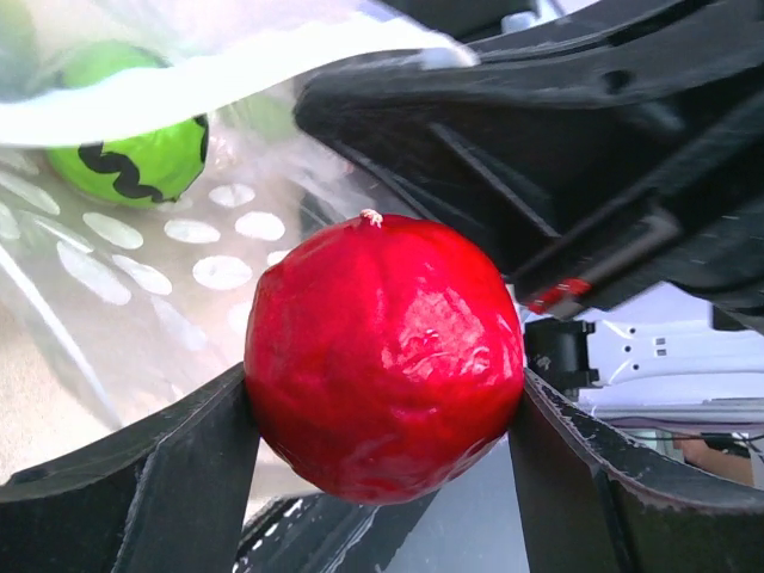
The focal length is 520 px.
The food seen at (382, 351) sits 4.6cm from the gripper's fingertips.
